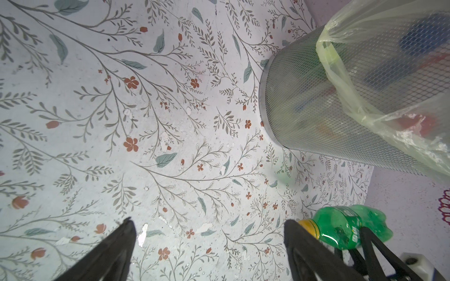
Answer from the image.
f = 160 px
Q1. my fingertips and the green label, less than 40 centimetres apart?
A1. Yep.

